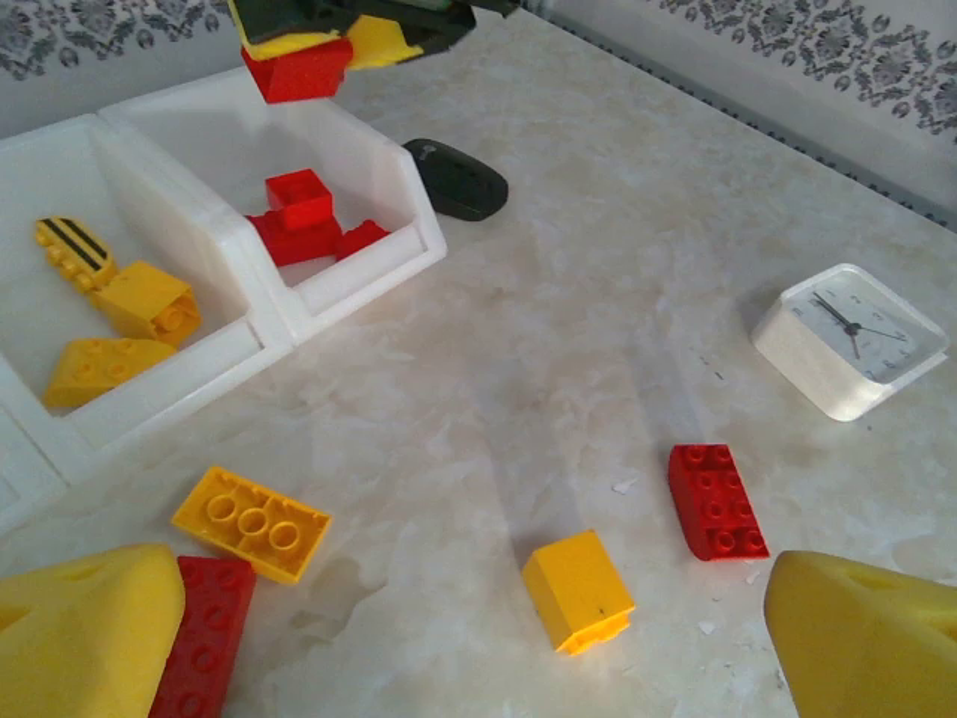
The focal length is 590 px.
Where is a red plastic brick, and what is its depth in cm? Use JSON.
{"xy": [719, 524], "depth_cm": 29.3}
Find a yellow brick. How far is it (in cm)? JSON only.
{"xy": [583, 602], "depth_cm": 25.0}
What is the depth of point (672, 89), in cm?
62.3
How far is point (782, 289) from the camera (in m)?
0.44
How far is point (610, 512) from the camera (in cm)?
31.1
